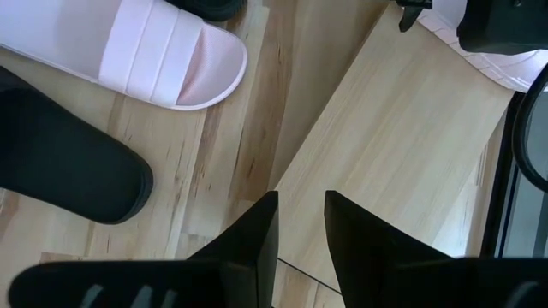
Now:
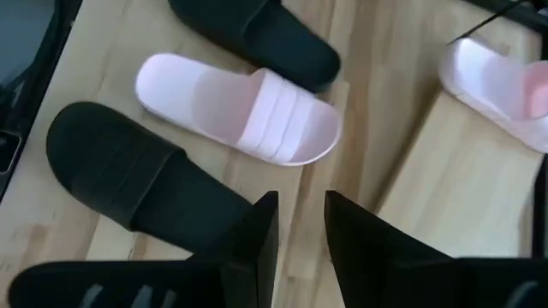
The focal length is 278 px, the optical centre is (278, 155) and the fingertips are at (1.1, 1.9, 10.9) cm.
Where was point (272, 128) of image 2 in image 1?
[142, 60]
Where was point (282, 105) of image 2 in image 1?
[153, 32]
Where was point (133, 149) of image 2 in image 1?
out of view
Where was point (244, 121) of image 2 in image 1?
[101, 51]
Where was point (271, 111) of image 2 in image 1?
[139, 39]
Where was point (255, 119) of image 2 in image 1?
[116, 49]
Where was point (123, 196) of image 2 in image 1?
out of view
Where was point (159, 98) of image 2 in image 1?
[14, 25]
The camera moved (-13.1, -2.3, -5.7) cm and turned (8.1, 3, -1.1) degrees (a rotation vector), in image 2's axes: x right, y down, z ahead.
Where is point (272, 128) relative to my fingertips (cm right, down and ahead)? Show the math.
Match in image 1: (142, 60)
Lens distortion: small
With the camera's turn undone = (142, 60) rotated by (-8.1, -3, 1.1) degrees = (131, 98)
Shift in x = 131 - 272 = -141 px
Pixels from centre = 131 - 278 = -147 px
Depth = (focal length · move right - pixels from centre · move ahead) / shift = (278 · (-13.1) - (-147) · (-5.7)) / (-141) = (-3641.8 - 837.9) / (-141) = -4479.7 / (-141) = 31.8 cm
Right of the camera = (x - centre x) · depth / focal length = (272 - 278) · 31.8 / 278 = -0.7 cm
Down from the camera = (y - centre y) · depth / focal length = (128 - 155) · 31.8 / 278 = -3.1 cm
From the fingertips = (right, down, depth) - fingertips = (-0.7, -3.1, 31.8) - (1.1, 1.9, 10.9) = (-1.8, -5.0, 20.9) cm
If I closed now, would that point be between the fingertips? no
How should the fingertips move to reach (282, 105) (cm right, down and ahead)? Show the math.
Match in image 1: (153, 32)
Lens distortion: small
With the camera's turn undone = (153, 32) rotated by (-8.1, -3, 1.1) degrees = (144, 72)
Shift in x = 144 - 282 = -138 px
Pixels from centre = 144 - 278 = -134 px
Depth = (focal length · move right - pixels from centre · move ahead) / shift = (278 · (-13.1) - (-134) · (-5.7)) / (-138) = (-3641.8 - 763.8) / (-138) = -4405.6 / (-138) = 31.9 cm
Right of the camera = (x - centre x) · depth / focal length = (282 - 278) · 31.9 / 278 = 0.5 cm
Down from the camera = (y - centre y) · depth / focal length = (105 - 155) · 31.9 / 278 = -5.7 cm
From the fingertips = (right, down, depth) - fingertips = (0.5, -5.7, 31.9) - (1.1, 1.9, 10.9) = (-0.6, -7.6, 21.0) cm
If I closed now, would that point be between the fingertips? no
